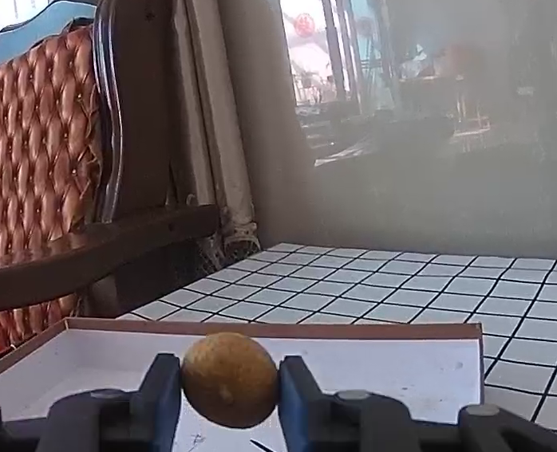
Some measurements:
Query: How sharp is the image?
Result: Fairly clear, slightly soft
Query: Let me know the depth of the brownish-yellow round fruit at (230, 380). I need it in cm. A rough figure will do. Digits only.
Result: 12
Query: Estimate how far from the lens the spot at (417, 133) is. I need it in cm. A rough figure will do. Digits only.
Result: 70
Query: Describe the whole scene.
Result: A dark gripper holds a round brownish-yellow object above a shallow white box with a brown rim. The box rests on a surface with a white and black grid pattern. Behind it are a wooden chair with tufted brown upholstery, a curtain and a pale reflective surface.
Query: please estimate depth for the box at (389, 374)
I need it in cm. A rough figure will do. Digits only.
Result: 39
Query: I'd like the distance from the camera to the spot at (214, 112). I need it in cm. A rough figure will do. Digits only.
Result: 82
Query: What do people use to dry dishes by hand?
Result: A dish towel
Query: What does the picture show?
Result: A gripper is holding a round, brownish-yellow object over a shallow white box, with a tufted chair nearby.
